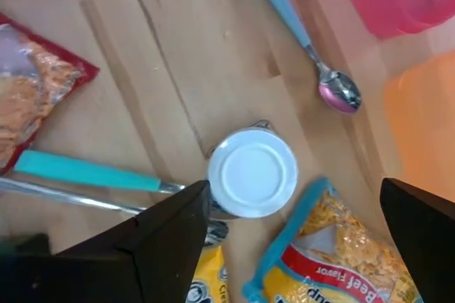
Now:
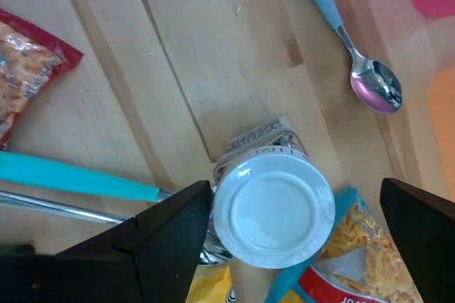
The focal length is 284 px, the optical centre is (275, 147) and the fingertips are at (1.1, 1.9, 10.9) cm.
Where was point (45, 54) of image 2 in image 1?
[70, 69]
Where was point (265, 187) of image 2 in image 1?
[248, 156]
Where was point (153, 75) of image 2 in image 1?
[157, 86]
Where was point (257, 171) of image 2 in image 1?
[241, 143]
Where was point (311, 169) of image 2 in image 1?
[283, 145]
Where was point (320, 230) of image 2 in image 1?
[286, 187]
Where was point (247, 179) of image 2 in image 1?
[233, 148]
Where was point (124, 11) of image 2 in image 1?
[134, 35]
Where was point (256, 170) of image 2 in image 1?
[240, 141]
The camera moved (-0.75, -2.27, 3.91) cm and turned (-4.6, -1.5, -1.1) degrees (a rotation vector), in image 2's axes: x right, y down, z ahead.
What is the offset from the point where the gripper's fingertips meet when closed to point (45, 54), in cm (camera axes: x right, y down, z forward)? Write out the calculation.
In image 1: (70, 69)
Lens distortion: small
Without the rotation = (70, 69) rotated by (4.6, 1.5, 1.1) degrees = (78, 42)
Shift in x = 78 − 45 = 33 px
Pixels from centre = 78 − 275 = -197 px
Depth = (focal length × move right − pixels from centre × move ahead) / shift = (284 × (-0.75) − (-197) × 3.91) / 33 = (-213 − (-770.27)) / 33 = 557.27 / 33 = 16.9 cm
Right of the camera ≈ -13.9 cm
Down from the camera ≈ -5.6 cm
Offset = (right, down, depth) − fingertips = (-13.9, -5.6, 16.9) − (1.1, 1.9, 10.9) = (-15.0, -7.5, 6.0) cm
Would closing now pinch that exact spot? no
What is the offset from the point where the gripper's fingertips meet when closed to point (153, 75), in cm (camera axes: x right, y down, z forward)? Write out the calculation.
In image 1: (157, 86)
Lens distortion: small
Without the rotation = (157, 86) rotated by (4.6, 1.5, 1.1) degrees = (165, 60)
Shift in y = 60 − 75 = -15 px
Pixels from centre = 60 − 147 = -87 px
Depth = (focal length × move down − pixels from centre × move ahead) / shift = (284 × (-2.27) − (-87) × 3.91) / (-15) = (-644.68 − (-340.17)) / (-15) = -304.51 / (-15) = 20.3 cm
Right of the camera = (x − centre x) × depth / focal length = (153 − 275) × 20.3 / 284 = -8.7 cm
Down from the camera = (y − centre y) × depth / focal length = (75 − 147) × 20.3 / 284 = -5.1 cm
Offset = (right, down, depth) − fingertips = (-8.7, -5.1, 20.3) − (1.1, 1.9, 10.9) = (-9.8, -7.0, 9.4) cm
Would closing now pinch that exact spot? no
